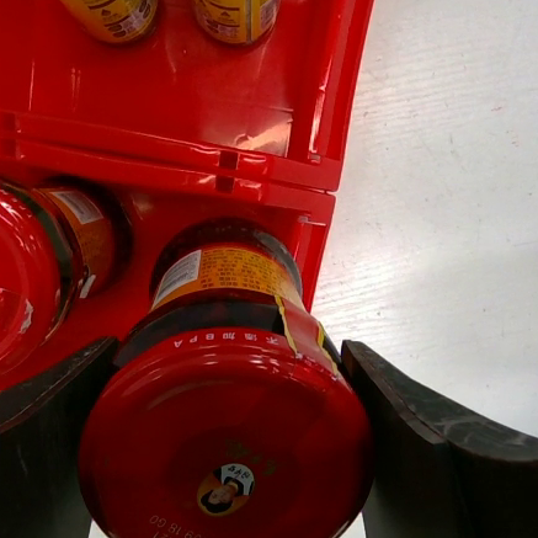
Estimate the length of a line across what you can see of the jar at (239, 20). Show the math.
Physical size ≈ 3.7 cm
Opposite edges: (197, 20), (275, 20)
Size in pixels = 275 - 197 = 78 px
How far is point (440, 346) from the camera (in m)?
0.298
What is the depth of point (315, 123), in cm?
22.6
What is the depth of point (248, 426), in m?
0.099
